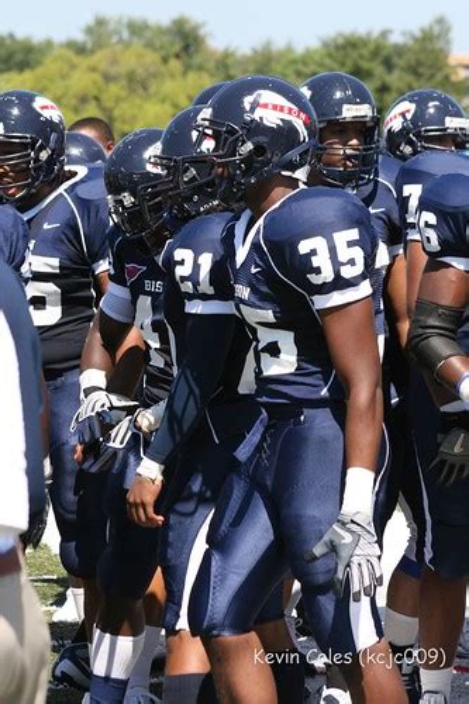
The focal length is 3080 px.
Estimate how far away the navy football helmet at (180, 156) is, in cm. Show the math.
Opposite edges: (179, 112), (193, 218)
Actual span ≈ 30.6 cm
Span in pixels = √((193 - 179)² + (218 - 112)²) = 107 px
Depth = focal length · actual span / span in pixels = 3080 · 30.6 / 107 = 880.8 cm
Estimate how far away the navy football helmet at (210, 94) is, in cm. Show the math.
Opposite edges: (192, 105), (229, 80)
Actual span ≈ 16.2 cm
Span in pixels = √((229 - 192)² + (105 - 80)²) = 45 px
Depth = focal length · actual span / span in pixels = 3080 · 16.2 / 45 = 1108.8 cm
